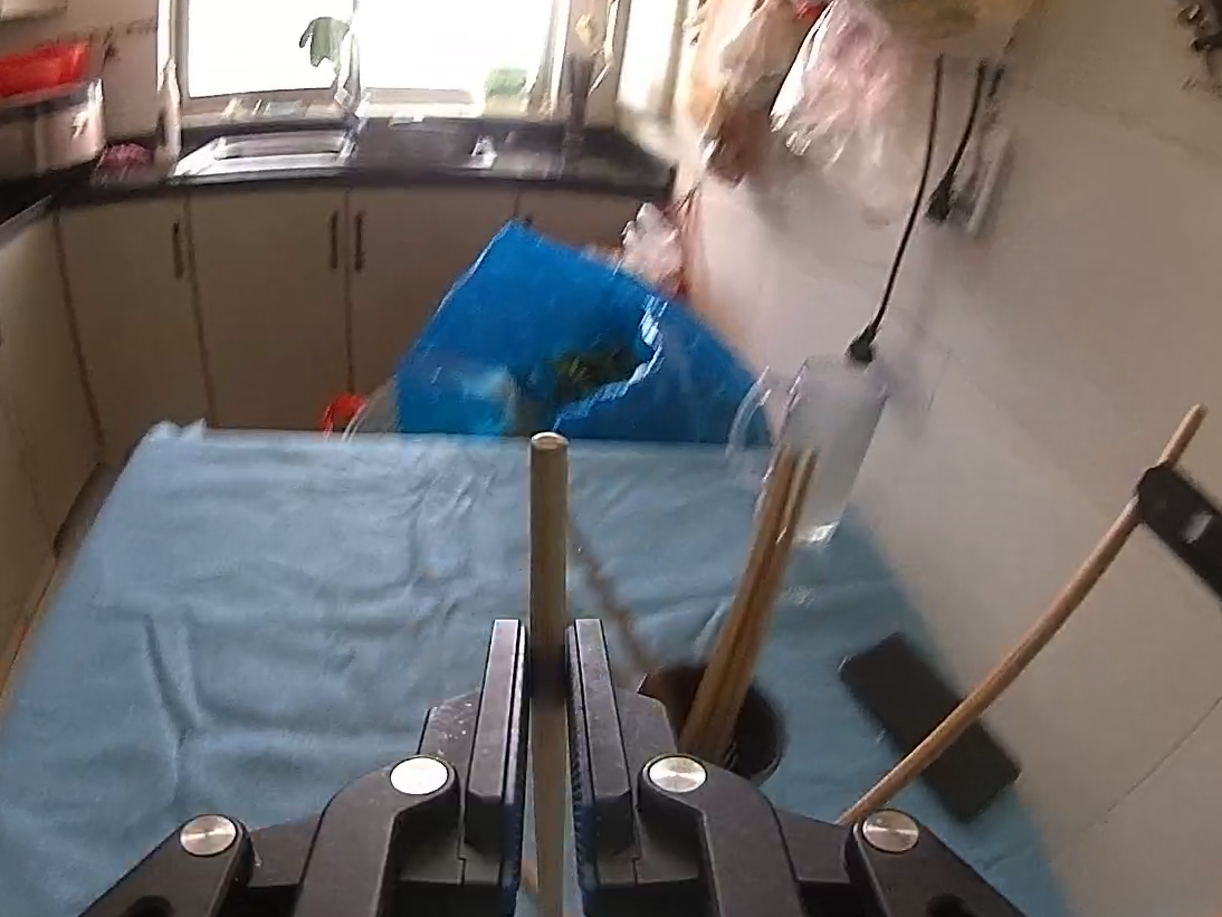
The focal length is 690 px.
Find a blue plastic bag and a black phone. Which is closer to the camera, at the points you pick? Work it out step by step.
Blue plastic bag: at (483, 373), depth ≈ 86.2 cm
Black phone: at (891, 680), depth ≈ 45.5 cm
Comparison: 45.5 < 86.2
Answer: black phone
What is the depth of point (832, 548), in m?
0.589
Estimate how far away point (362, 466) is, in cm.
60.9
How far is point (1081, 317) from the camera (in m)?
0.451
